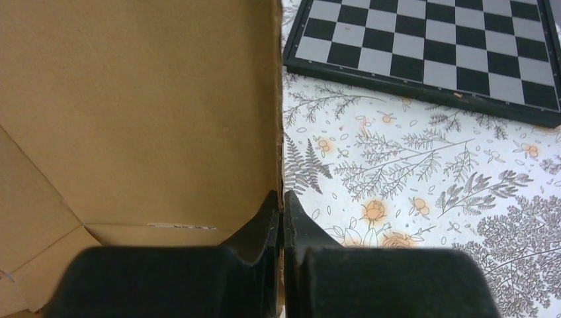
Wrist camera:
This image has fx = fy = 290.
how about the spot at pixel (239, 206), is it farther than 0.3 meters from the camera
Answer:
nope
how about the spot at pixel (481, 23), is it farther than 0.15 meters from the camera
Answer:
yep
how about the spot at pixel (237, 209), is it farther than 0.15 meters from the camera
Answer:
yep
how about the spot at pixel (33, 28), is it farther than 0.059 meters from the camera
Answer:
yep
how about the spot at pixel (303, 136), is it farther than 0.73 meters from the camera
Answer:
nope
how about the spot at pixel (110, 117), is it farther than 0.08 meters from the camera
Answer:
yep
